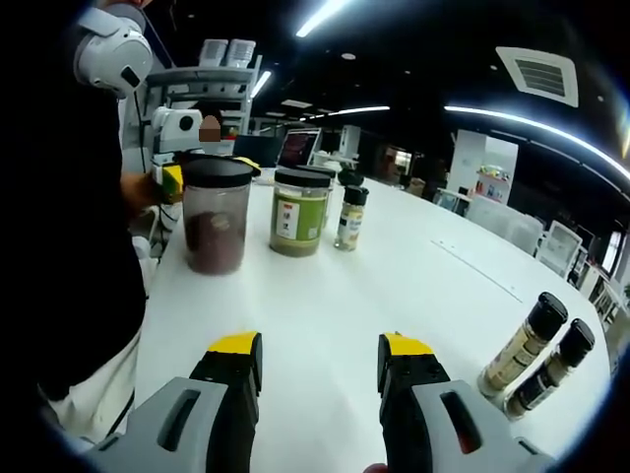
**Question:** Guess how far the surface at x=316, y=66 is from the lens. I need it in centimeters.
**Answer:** 287.9 centimeters

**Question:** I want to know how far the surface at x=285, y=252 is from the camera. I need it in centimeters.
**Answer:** 31.2 centimeters

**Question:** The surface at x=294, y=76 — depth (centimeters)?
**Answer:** 339.3 centimeters

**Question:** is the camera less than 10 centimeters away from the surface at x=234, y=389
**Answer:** Yes

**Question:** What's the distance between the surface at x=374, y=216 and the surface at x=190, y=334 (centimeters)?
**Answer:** 54.5 centimeters

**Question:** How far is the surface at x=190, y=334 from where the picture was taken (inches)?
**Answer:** 5.9 inches

